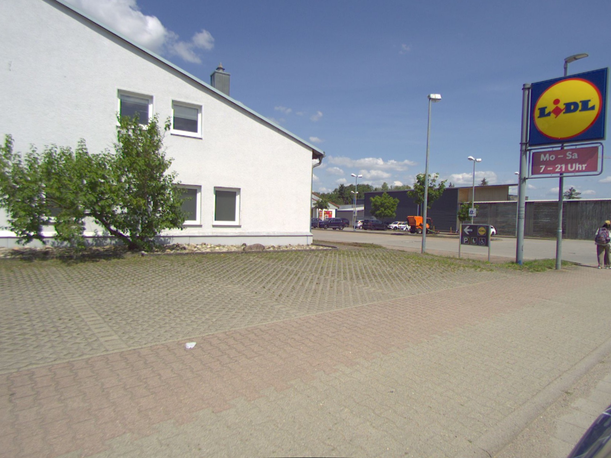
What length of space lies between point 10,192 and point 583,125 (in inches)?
593

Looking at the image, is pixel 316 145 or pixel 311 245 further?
pixel 316 145

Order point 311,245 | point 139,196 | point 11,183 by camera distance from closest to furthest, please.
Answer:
point 11,183
point 139,196
point 311,245

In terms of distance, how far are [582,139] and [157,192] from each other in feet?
41.1

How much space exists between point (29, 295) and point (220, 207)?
855cm

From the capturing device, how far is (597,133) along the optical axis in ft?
35.0

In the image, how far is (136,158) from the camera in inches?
372

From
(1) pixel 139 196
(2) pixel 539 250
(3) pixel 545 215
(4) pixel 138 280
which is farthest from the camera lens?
(3) pixel 545 215

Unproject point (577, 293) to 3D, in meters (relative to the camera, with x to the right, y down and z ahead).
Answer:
(5.55, 1.27, 7.70)

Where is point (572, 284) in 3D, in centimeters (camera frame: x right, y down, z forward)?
(621, 125, 876)

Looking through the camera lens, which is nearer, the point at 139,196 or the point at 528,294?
the point at 528,294

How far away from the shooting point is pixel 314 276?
27.0 ft

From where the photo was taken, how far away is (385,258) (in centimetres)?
1180

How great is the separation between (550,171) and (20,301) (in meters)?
13.4

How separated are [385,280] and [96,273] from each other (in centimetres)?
591

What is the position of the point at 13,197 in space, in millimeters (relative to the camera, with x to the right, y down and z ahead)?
(-6073, -626, 7932)

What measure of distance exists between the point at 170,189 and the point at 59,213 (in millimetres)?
3886

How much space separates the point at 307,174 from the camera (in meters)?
15.9

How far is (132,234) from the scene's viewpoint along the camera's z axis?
33.3 feet

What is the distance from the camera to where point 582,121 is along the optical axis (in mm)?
10874

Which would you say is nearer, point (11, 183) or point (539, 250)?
point (11, 183)

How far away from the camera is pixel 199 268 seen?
8716 millimetres

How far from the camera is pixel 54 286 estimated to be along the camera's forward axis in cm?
637
